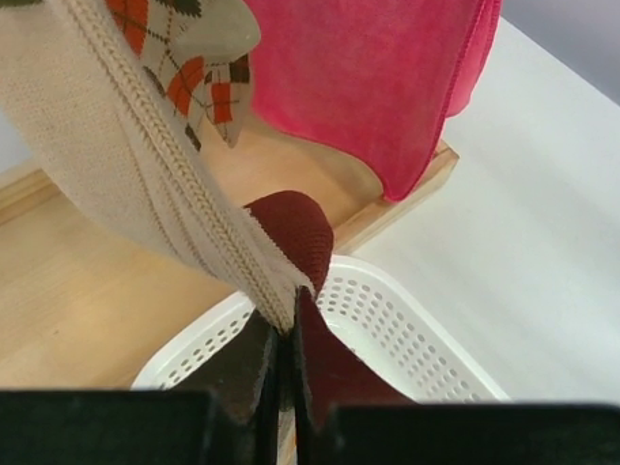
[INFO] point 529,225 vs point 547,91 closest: Point 529,225.
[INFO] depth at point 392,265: 523 millimetres.
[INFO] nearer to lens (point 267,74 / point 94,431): Point 94,431.
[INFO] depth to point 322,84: 477 millimetres.
